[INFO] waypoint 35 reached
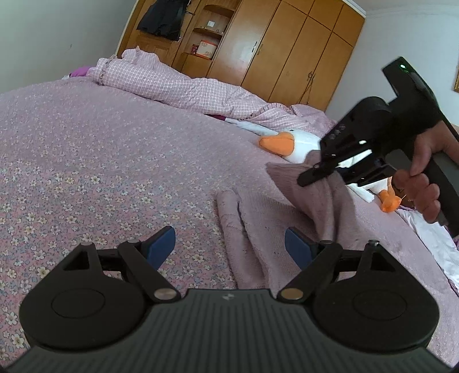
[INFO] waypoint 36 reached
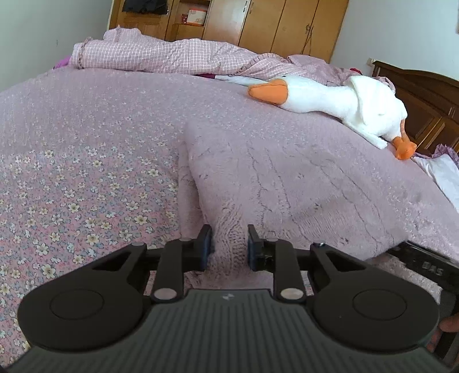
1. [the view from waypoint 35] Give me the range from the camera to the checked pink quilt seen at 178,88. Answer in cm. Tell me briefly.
Approximately 73.1 centimetres.
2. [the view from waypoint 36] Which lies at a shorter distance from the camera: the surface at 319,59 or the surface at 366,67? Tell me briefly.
Looks like the surface at 319,59.
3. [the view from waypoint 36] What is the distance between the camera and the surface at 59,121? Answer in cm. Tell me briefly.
Depth: 27.6 centimetres.
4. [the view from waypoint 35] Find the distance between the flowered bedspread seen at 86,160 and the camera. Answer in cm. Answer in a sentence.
I'd say 27.1 centimetres.
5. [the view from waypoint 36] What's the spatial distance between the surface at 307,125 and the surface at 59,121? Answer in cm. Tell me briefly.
approx 60.4 centimetres
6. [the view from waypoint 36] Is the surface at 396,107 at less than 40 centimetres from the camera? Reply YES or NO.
NO
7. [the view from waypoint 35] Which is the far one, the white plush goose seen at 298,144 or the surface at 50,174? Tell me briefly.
Farther: the white plush goose seen at 298,144
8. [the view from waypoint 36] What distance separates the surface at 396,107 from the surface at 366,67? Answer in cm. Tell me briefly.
Somewhere around 144.5 centimetres.
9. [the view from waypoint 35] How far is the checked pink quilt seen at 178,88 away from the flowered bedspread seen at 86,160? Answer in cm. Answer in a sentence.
It comes to 55.6 centimetres.
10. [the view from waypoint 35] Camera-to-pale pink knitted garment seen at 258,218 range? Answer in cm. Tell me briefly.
Approximately 32.2 centimetres.
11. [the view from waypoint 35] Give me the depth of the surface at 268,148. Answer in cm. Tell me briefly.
Roughly 70.7 centimetres from the viewpoint.
